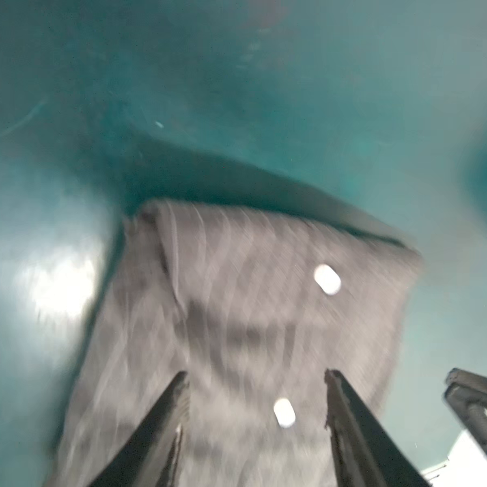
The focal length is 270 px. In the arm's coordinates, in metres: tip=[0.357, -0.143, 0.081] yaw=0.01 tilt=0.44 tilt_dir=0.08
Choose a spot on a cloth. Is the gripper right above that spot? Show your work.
Cloth: at (217, 307)
Where the gripper would land: (210, 301)
Offset right in the image ~ 0.003 m
Offset up in the image ~ -0.004 m
Image right, in the arm's axes = (cos(yaw), sin(yaw)) = (cos(0.01), sin(0.01)) = (1.000, 0.010)
Image up, in the arm's axes = (-sin(yaw), cos(yaw)) = (-0.010, 1.000)
Move = offset right * image right + offset up * image up = 0.003 * (1.000, 0.010) + (-0.004) * (-0.010, 1.000) = (0.003, -0.004) m
Target = tip + move = (0.357, -0.143) + (0.003, -0.004) = (0.360, -0.147) m
Length of the move = sqrt(0.003**2 + (-0.004)**2) = 0.005 m
Lined up (within 0.02 m)? 0.005 < 0.02, so yes
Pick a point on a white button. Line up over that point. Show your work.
White button: at (328, 279)
Where the gripper would land: (210, 301)
Offset right in the image ~ 0.072 m
Offset up in the image ~ -0.006 m, ignoring height (the point only appears above the landing spot because of the viewpoint)
Image right, in the arm's axes = (cos(yaw), sin(yaw)) = (cos(0.01), sin(0.01)) = (1.000, 0.010)
Image up, in the arm's axes = (-sin(yaw), cos(yaw)) = (-0.010, 1.000)
Move = offset right * image right + offset up * image up = 0.072 * (1.000, 0.010) + (-0.006) * (-0.010, 1.000) = (0.072, -0.005) m
Target = tip + move = (0.357, -0.143) + (0.072, -0.005) = (0.429, -0.148) m
Length of the move = sqrt(0.072**2 + (-0.005)**2) = 0.072 m
Already lined up (within 0.02 m)? 0.072 >= 0.02, so no
